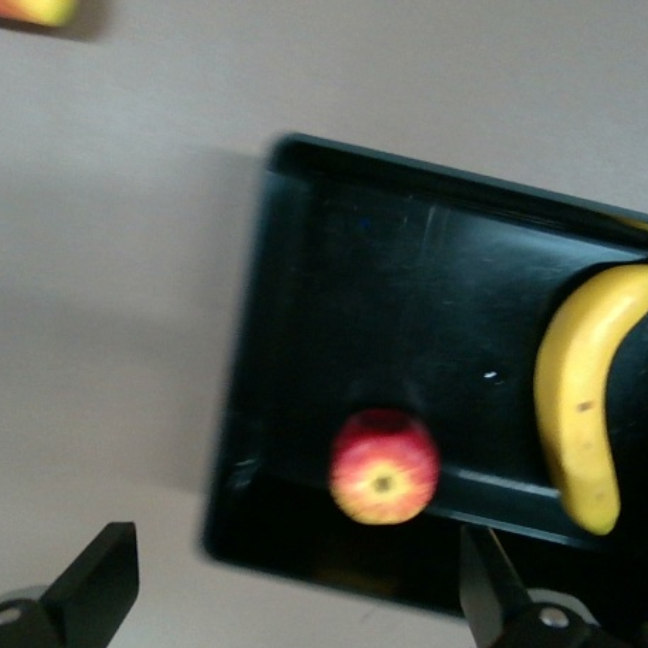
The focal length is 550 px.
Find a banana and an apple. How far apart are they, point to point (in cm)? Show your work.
Banana: pixel (582, 339), depth ≈ 33.1 cm
Apple: pixel (383, 467), depth ≈ 33.6 cm
Difference across the image ≈ 14.3 cm
Depth difference = 33.6 - 33.1 = 0.5 cm
Distance = √(difference across the image² + depth difference²) = √(14.3² + 0.5²) = 14.3 cm
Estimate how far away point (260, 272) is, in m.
0.297
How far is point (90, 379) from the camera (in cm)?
40.3
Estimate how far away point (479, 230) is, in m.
0.356
